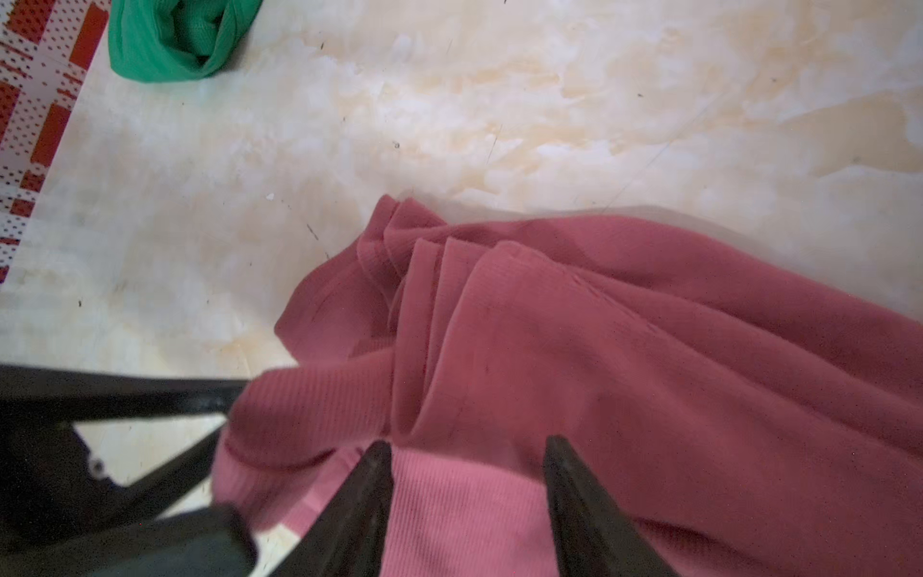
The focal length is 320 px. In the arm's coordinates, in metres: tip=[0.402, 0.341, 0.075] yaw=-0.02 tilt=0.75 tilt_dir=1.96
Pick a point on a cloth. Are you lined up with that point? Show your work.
Cloth: pixel (726, 383)
Where the gripper would land if lowered vertically: (476, 455)
Offset right in the image ≈ 0.077 m
Offset up in the image ≈ 0.022 m
Image right, in the arm's axes = (cos(yaw), sin(yaw)) = (cos(-0.02), sin(-0.02)) = (1.000, -0.020)
Image up, in the arm's axes = (-sin(yaw), cos(yaw)) = (0.020, 1.000)
Move = offset right × image right + offset up × image up = 0.077 × (1.000, -0.020) + 0.022 × (0.020, 1.000) = (0.077, 0.020) m
New position = tip + move = (0.402, 0.341) + (0.077, 0.020) = (0.479, 0.361) m
Length of the move = √(0.077² + 0.020²) = 0.080 m
Lined up (within 0.02 m)? 0.080 ≥ 0.02, so no
